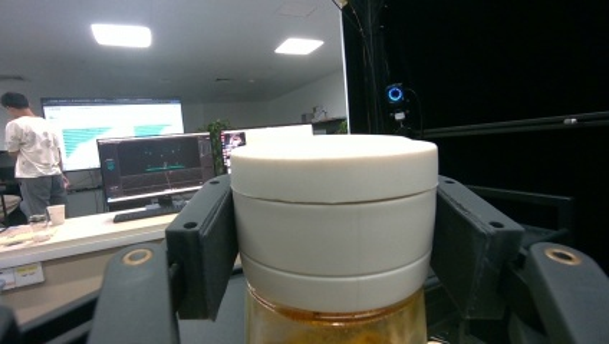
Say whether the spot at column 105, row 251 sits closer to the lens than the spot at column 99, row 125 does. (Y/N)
Y
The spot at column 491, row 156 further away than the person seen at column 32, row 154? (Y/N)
N
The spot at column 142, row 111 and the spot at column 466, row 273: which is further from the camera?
the spot at column 142, row 111
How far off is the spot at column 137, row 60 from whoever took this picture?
4.17 m
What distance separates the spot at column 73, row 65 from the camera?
4.09 m
